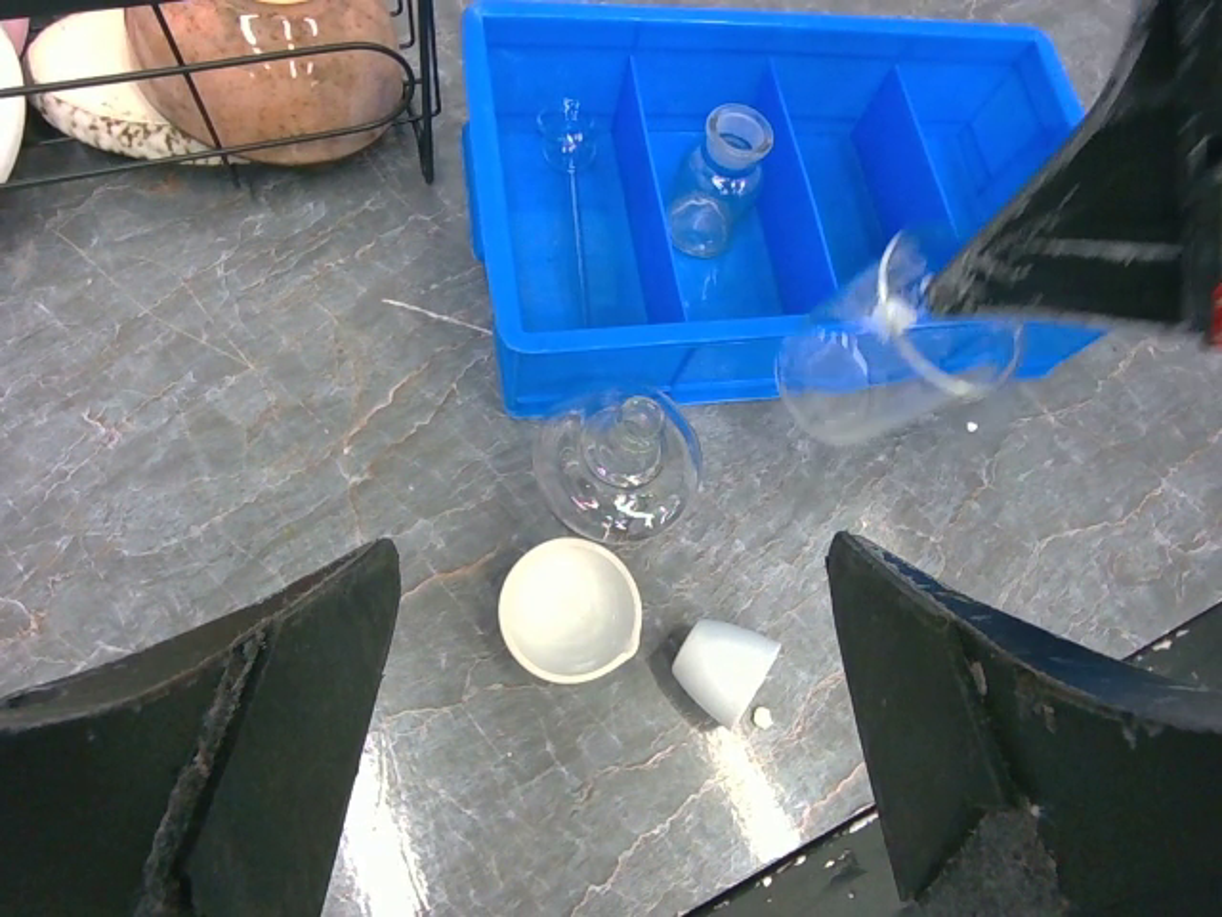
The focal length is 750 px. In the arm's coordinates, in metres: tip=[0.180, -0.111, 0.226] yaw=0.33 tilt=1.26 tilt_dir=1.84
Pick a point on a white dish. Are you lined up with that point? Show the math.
White dish: pixel (569, 600)
Where the gripper would land if it went straight down: (541, 663)
Error right in the picture ≈ 0.012 m
Error up in the picture ≈ 0.030 m
Picture right, in the arm's axes = (cos(yaw), sin(yaw)) = (cos(0.33), sin(0.33)) = (0.946, 0.324)
Picture up, in the arm's axes = (-sin(yaw), cos(yaw)) = (-0.324, 0.946)
Move = error right × picture right + error up × picture up = 0.012 × (0.946, 0.324) + 0.030 × (-0.324, 0.946) = (0.002, 0.032) m
Target = tip + move = (0.180, -0.111) + (0.002, 0.032) = (0.182, -0.079) m
Length of the move = √(0.002² + 0.032²) = 0.032 m
Lined up (within 0.02 m)? 0.032 ≥ 0.02, so no
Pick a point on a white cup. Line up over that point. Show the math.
White cup: pixel (722, 660)
Where the gripper would land if it went straight down: (541, 663)
Error right in the picture ≈ 0.078 m
Error up in the picture ≈ 0.001 m
Picture right, in the arm's axes = (cos(yaw), sin(yaw)) = (cos(0.33), sin(0.33)) = (0.946, 0.324)
Picture up, in the arm's axes = (-sin(yaw), cos(yaw)) = (-0.324, 0.946)
Move = error right × picture right + error up × picture up = 0.078 × (0.946, 0.324) + 0.001 × (-0.324, 0.946) = (0.073, 0.026) m
Target = tip + move = (0.180, -0.111) + (0.073, 0.026) = (0.253, -0.085) m
Length of the move = √(0.073² + 0.026²) = 0.077 m
Lined up before moving (within 0.02 m)? 0.077 ≥ 0.02, so no
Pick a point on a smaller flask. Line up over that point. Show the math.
Smaller flask: pixel (718, 176)
Where the gripper would land if it went straight down: (541, 663)
Error right in the picture ≈ 0.083 m
Error up in the picture ≈ 0.246 m
Picture right, in the arm's axes = (cos(yaw), sin(yaw)) = (cos(0.33), sin(0.33)) = (0.946, 0.324)
Picture up, in the arm's axes = (-sin(yaw), cos(yaw)) = (-0.324, 0.946)
Move = error right × picture right + error up × picture up = 0.083 × (0.946, 0.324) + 0.246 × (-0.324, 0.946) = (-0.001, 0.260) m
Target = tip + move = (0.180, -0.111) + (-0.001, 0.260) = (0.179, 0.149) m
Length of the move = √((-0.001)² + 0.260²) = 0.260 m
Lined up before moving (within 0.02 m)? 0.260 ≥ 0.02, so no
